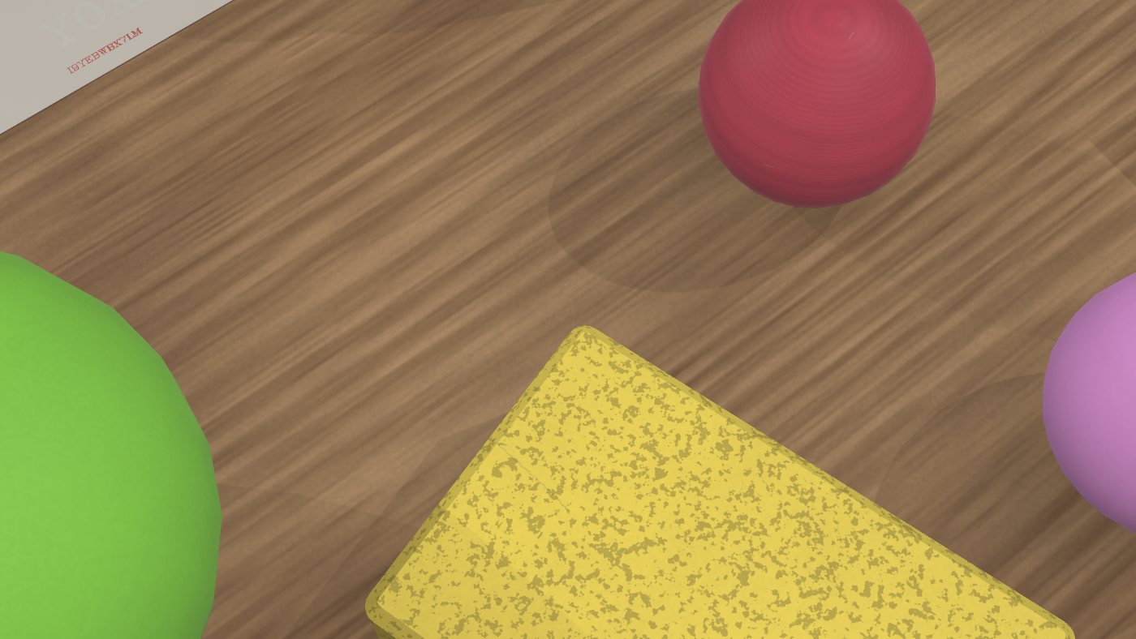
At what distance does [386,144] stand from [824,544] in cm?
11.1

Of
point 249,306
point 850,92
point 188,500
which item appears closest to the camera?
point 188,500

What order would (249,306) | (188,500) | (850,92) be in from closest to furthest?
(188,500) < (850,92) < (249,306)

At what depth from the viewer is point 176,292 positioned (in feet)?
0.799

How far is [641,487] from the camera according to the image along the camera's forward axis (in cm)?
20.2

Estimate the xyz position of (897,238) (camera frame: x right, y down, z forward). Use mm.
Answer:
(59, -14, 249)

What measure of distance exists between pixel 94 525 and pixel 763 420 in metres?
0.113

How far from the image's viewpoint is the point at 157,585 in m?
0.171

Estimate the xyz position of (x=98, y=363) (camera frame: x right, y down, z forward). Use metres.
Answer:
(-0.058, 0.005, 0.173)

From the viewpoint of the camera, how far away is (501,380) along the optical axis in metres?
0.236

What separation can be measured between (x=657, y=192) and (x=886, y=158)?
0.044m

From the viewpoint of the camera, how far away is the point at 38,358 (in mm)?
166

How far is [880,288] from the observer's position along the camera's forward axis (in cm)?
24.4

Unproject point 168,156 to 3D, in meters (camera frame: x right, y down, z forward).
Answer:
(-0.073, -0.030, 0.256)

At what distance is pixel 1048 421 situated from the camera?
0.213 meters

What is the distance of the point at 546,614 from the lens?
0.194m

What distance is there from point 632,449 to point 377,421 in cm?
5.0

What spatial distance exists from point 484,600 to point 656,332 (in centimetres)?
6.5

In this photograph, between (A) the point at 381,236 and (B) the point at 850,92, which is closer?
(B) the point at 850,92

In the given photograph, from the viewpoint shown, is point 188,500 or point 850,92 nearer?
point 188,500

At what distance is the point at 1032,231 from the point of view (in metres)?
0.249

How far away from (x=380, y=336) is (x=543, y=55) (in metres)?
0.065

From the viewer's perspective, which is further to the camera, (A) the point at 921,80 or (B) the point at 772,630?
(A) the point at 921,80
